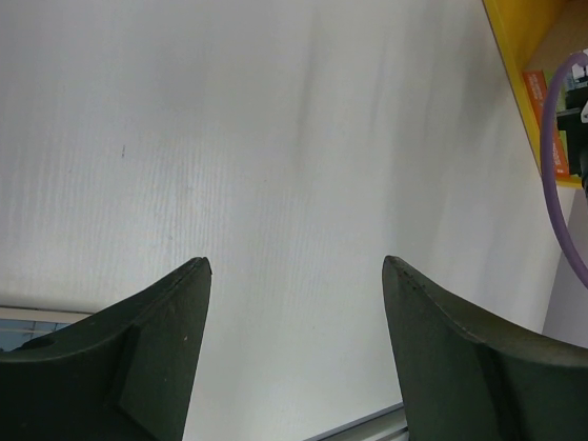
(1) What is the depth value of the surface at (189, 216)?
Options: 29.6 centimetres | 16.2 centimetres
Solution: 29.6 centimetres
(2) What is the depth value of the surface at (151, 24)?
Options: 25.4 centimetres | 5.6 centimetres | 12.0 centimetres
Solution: 25.4 centimetres
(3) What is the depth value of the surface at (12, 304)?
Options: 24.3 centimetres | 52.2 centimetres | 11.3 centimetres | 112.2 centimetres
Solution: 24.3 centimetres
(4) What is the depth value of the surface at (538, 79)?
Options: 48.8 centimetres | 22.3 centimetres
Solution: 48.8 centimetres
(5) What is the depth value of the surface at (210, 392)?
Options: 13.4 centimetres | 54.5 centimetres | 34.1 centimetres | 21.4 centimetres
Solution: 34.1 centimetres
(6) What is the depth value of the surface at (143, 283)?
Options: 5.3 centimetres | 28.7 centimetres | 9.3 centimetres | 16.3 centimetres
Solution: 28.7 centimetres
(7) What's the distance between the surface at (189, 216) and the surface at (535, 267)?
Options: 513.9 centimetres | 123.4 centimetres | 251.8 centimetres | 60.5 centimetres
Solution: 60.5 centimetres
